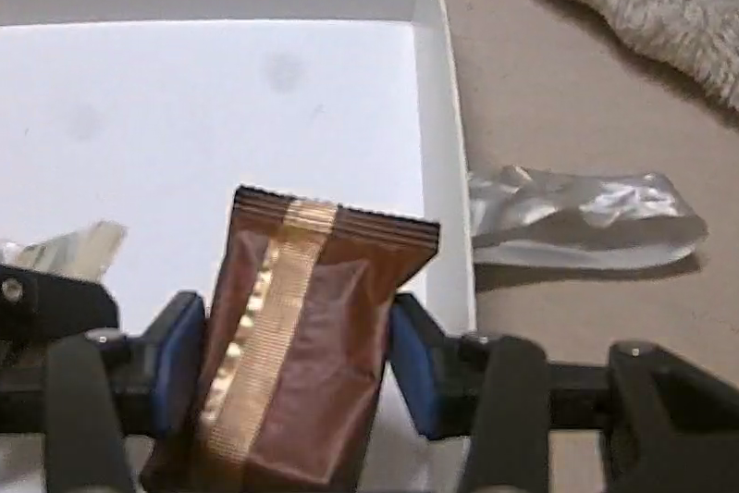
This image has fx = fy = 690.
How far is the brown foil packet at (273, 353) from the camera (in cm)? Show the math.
Actual size ≈ 3.4 cm
Edges: (207, 331), (379, 389)
Size in pixels = sqrt((379 - 207)^2 + (389 - 331)^2) = 182 px
Depth = focal length * actual size / size in pixels = 690 * 3.4 / 182 = 12.9 cm
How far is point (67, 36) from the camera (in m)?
0.361
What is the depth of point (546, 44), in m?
0.365
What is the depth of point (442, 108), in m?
0.267
